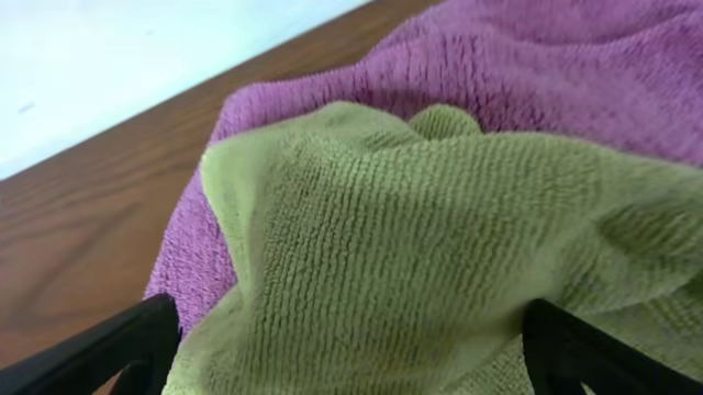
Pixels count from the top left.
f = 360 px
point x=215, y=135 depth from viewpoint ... 7.2 inches
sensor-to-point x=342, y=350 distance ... 3.5 inches
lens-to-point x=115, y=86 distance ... 8.9 inches
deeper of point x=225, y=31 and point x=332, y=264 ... point x=225, y=31
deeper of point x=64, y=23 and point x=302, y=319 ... point x=64, y=23
